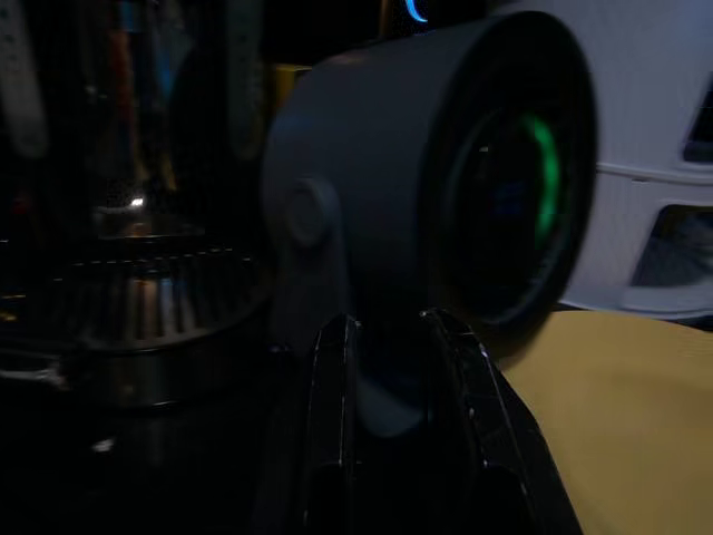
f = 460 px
Camera-to-spot at column 187, row 222 range, in meters? Approximately 0.301 metres
Checking: how far is the spot at column 341, row 351 from my camera right now, in meters? Approximately 0.085 metres
How far is the spot at column 26, row 33 beyond the spot at column 169, row 428 as seen from the camera, in meters? Approximately 0.032 metres
I want to know how far the spot at column 174, row 313 is from the camera. Measure in meters. Approximately 0.242 metres
